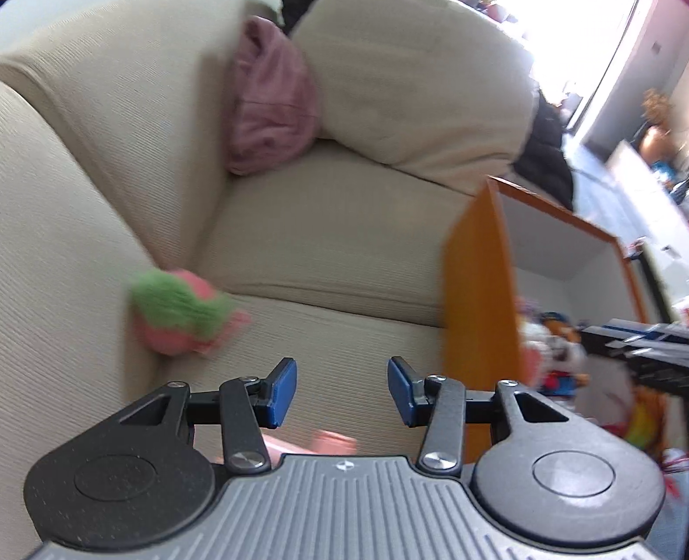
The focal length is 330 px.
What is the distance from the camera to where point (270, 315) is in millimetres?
333

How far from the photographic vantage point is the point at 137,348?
24.1cm

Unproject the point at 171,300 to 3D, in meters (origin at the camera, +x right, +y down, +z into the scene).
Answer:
(-0.158, 0.018, 0.268)

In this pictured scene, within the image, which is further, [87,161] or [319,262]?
[319,262]

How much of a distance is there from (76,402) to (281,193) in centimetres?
36.7

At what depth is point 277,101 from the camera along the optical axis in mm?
404

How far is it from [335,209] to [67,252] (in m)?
0.328

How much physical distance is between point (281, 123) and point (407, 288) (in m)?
0.289

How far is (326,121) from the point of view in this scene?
46.4cm

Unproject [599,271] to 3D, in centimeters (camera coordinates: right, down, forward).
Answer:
(34.4, -1.4, 34.1)

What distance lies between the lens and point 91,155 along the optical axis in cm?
19.5

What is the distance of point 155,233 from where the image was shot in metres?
0.281

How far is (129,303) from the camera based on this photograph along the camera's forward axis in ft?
0.767

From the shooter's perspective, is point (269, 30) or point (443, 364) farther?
point (269, 30)

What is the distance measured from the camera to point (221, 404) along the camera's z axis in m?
0.083

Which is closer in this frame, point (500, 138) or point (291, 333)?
point (291, 333)

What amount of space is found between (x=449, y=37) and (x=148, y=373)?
0.676 meters
